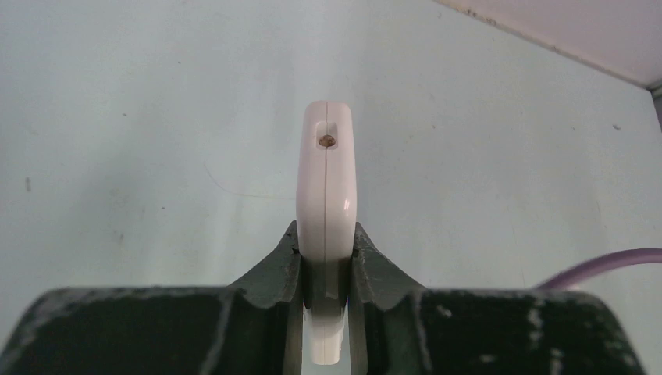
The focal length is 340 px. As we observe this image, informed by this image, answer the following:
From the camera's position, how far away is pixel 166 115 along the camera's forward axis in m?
0.360

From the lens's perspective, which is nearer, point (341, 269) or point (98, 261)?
point (341, 269)

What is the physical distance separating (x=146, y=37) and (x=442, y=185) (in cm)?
40.8

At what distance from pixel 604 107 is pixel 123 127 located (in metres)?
0.826

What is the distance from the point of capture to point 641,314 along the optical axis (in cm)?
52.5

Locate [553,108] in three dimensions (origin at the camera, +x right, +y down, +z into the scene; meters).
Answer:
(0.397, -0.143, 0.602)

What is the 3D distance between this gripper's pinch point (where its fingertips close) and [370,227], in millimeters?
262

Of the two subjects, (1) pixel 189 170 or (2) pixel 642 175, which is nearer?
(1) pixel 189 170

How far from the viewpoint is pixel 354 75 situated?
46.5cm

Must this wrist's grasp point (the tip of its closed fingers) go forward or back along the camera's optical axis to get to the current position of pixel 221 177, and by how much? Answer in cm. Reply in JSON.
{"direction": "forward", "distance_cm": 21.2}

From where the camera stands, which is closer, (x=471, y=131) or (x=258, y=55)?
(x=258, y=55)

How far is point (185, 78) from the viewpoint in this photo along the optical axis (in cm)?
37.9

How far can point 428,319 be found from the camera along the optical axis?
0.109 feet

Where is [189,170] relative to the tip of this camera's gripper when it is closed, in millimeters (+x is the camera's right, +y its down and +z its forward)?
(-150, -37, 203)

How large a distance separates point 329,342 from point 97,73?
0.379m

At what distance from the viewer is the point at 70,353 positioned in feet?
0.100

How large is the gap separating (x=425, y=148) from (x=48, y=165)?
42.9cm

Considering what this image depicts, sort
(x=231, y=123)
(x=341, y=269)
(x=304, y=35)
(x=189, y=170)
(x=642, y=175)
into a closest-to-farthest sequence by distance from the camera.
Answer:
(x=341, y=269)
(x=189, y=170)
(x=231, y=123)
(x=304, y=35)
(x=642, y=175)

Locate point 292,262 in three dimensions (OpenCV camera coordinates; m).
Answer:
(-0.012, 0.022, 0.098)

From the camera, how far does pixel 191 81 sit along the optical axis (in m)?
0.381

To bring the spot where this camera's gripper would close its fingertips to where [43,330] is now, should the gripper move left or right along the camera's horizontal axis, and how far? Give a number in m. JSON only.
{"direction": "left", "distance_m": 0.026}

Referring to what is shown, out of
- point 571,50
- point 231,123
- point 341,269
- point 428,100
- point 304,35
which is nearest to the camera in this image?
point 341,269

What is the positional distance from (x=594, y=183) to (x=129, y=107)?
71.2 cm

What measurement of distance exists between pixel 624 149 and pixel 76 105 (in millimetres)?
875

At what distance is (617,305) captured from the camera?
51.4 cm

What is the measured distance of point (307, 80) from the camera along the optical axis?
17.17 inches

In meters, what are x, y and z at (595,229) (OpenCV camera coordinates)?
(0.431, 0.068, 0.547)
